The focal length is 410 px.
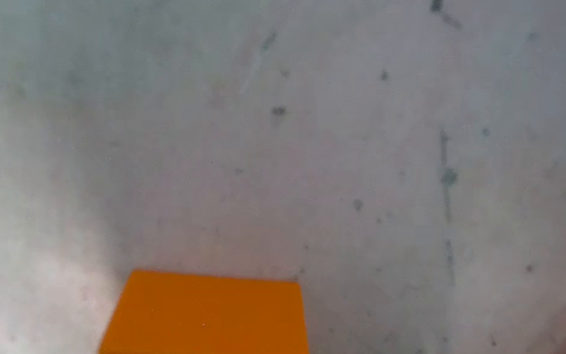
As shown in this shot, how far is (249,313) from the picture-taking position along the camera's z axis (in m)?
0.070

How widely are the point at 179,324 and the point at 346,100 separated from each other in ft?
0.142

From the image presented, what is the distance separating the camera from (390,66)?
6.6cm

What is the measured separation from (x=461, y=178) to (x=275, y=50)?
0.127 feet

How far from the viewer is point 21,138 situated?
66mm

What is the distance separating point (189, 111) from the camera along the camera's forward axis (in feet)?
0.218

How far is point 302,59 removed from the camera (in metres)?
0.065

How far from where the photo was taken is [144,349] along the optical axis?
0.197 feet

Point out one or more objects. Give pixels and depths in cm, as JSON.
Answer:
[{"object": "orange brick", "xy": [207, 323], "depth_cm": 6.6}]

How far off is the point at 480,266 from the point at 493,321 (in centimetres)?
1.4

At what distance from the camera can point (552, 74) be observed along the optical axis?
0.068 meters

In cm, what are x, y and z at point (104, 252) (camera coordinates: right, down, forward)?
(-3.4, 1.3, 7.5)

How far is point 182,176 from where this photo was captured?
0.071m

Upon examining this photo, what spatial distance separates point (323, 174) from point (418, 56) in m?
0.023

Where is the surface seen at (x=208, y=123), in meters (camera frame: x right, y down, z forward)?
(-0.012, -0.008, 0.067)
